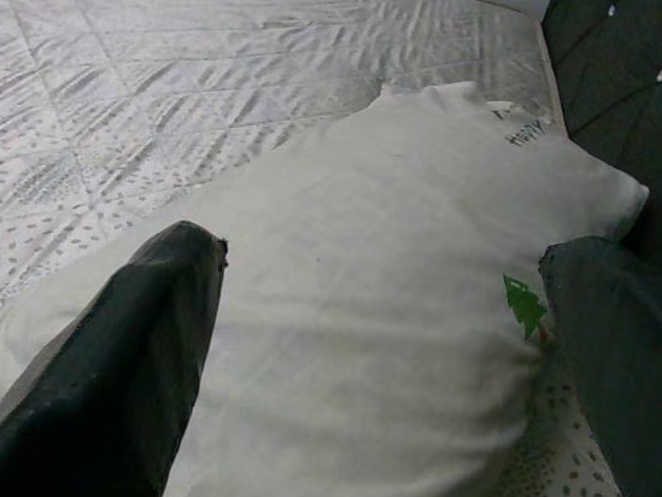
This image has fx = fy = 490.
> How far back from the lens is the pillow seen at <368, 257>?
Roughly 32.9 cm from the viewpoint.
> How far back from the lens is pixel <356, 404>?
Roughly 27.0 cm from the viewpoint.
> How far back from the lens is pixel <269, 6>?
Roughly 95.1 cm from the viewpoint.
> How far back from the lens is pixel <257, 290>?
Roughly 30.1 cm from the viewpoint.
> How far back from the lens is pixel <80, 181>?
Roughly 55.3 cm from the viewpoint.
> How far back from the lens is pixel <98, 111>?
Roughly 64.1 cm from the viewpoint.
